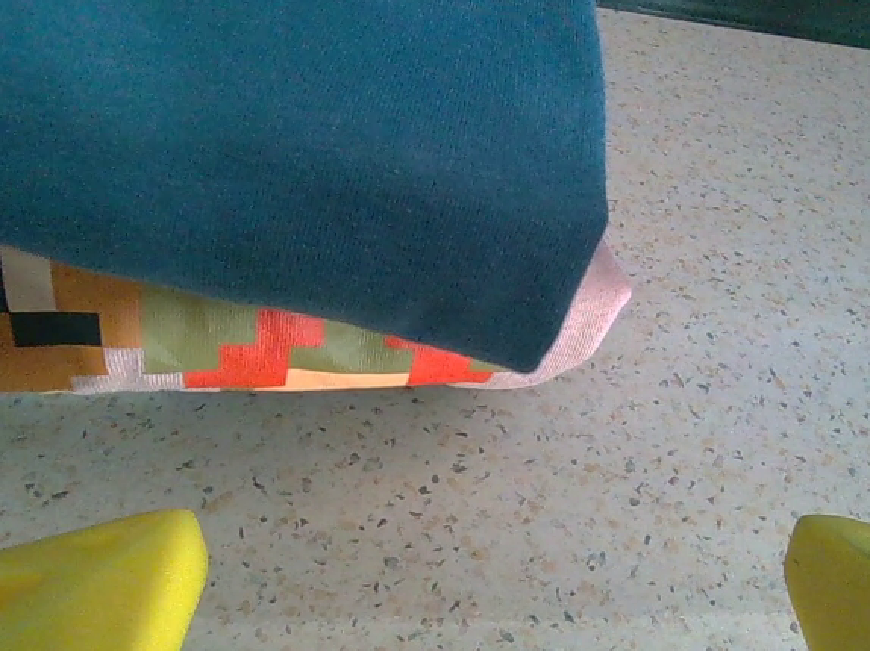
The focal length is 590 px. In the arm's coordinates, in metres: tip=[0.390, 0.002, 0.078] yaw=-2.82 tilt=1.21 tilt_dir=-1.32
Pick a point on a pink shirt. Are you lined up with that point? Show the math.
Pink shirt: at (228, 353)
Going straight down, the gripper lands at: (444, 649)
Offset right in the picture ≈ -0.052 m
Offset up in the picture ≈ 0.039 m
Picture right, in the arm's axes = (cos(yaw), sin(yaw)) = (cos(-2.82), sin(-2.82)) = (-0.949, -0.316)
Picture up, in the arm's axes = (-sin(yaw), cos(yaw)) = (0.316, -0.949)
Move = offset right · picture right + offset up · picture up = -0.052 · (-0.949, -0.316) + 0.039 · (0.316, -0.949) = (0.062, -0.021) m
Goal = tip + move = (0.390, 0.002) + (0.062, -0.021) = (0.452, -0.019) m
Distance to move = √(0.062² + (-0.021)²) = 0.065 m
Lined up (within 0.02 m)? 0.065 ≥ 0.02, so no
